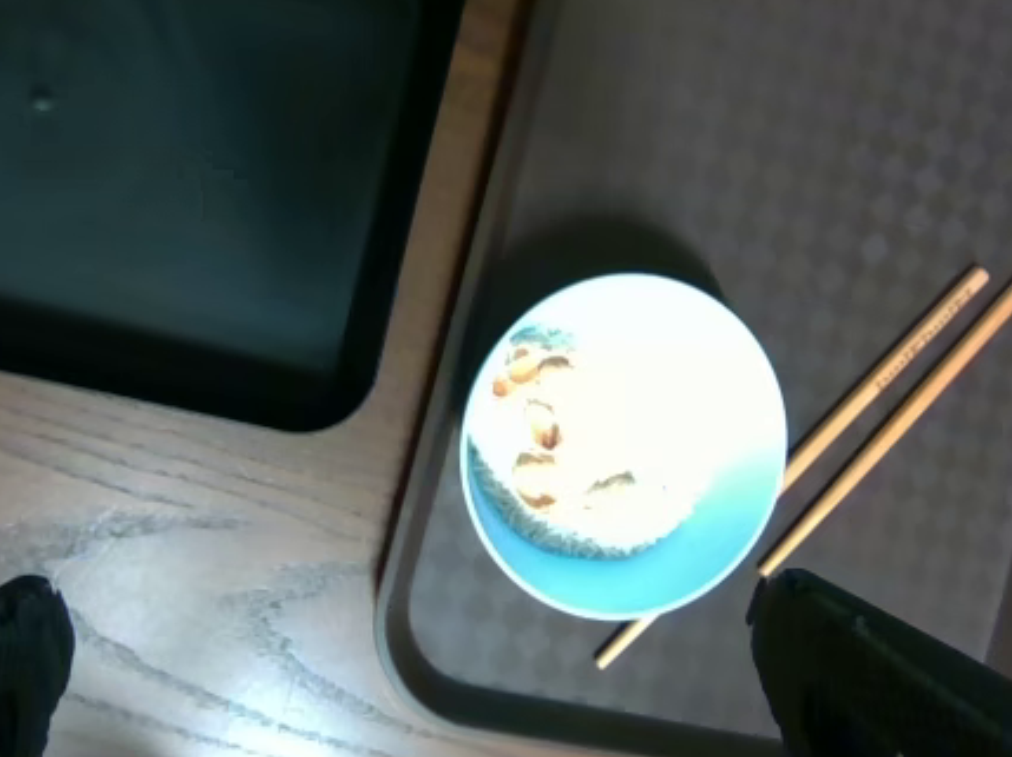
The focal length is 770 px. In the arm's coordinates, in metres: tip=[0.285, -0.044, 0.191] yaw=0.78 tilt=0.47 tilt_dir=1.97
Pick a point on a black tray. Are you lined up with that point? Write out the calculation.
Black tray: pixel (831, 100)
Where the gripper would land: (305, 425)
Error right in the picture: about 0.220 m
Error up in the picture: about 0.136 m
Picture right, in the arm's axes = (cos(yaw), sin(yaw)) = (cos(0.78), sin(0.78)) = (0.711, 0.703)
Picture up, in the arm's axes = (-sin(yaw), cos(yaw)) = (-0.703, 0.711)
Move = error right * picture right + error up * picture up = 0.220 * (0.711, 0.703) + 0.136 * (-0.703, 0.711) = (0.061, 0.251) m
New position = tip + move = (0.285, -0.044) + (0.061, 0.251) = (0.346, 0.207) m
Distance to move = sqrt(0.061^2 + 0.251^2) = 0.258 m
Lined up (within 0.02 m)? 0.258 >= 0.02, so no
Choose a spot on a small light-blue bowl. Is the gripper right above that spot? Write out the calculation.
Small light-blue bowl: pixel (715, 416)
Where the gripper would land: (305, 425)
Error right in the picture: about 0.155 m
Error up in the picture: about 0.004 m
Picture right, in the arm's axes = (cos(yaw), sin(yaw)) = (cos(0.78), sin(0.78)) = (0.711, 0.703)
Picture up, in the arm's axes = (-sin(yaw), cos(yaw)) = (-0.703, 0.711)
Move = error right * picture right + error up * picture up = 0.155 * (0.711, 0.703) + 0.004 * (-0.703, 0.711) = (0.107, 0.112) m
New position = tip + move = (0.285, -0.044) + (0.107, 0.112) = (0.392, 0.068) m
Distance to move = sqrt(0.107^2 + 0.112^2) = 0.155 m
Lined up (within 0.02 m)? 0.155 >= 0.02, so no
